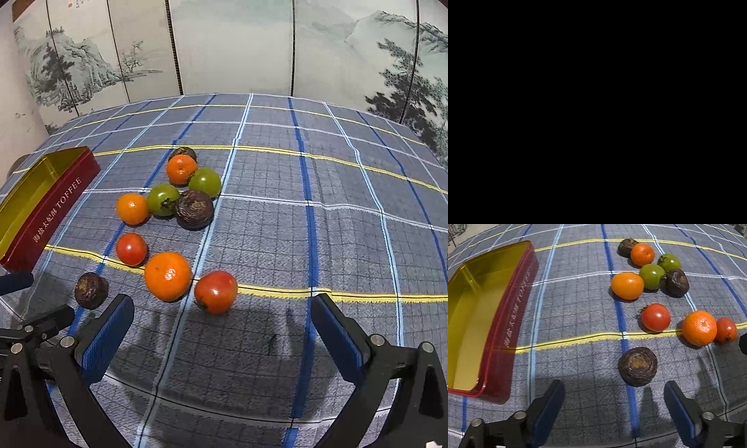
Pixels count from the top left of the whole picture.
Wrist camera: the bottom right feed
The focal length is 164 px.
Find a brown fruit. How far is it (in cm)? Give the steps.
Location: (637, 362)
Edges: (621, 377), (655, 355)
Apparent size = √((655 − 621)² + (377 − 355)²) = 40 px
Real size ≈ 3.6 cm
Depth = focal length × real size / apparent size = 164 × 3.6 / 40 = 14.8 cm
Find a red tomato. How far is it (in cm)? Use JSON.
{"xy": [725, 330], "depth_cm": 15.7}
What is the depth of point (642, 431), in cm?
12.7
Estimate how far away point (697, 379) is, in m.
0.153
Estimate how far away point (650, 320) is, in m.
0.163
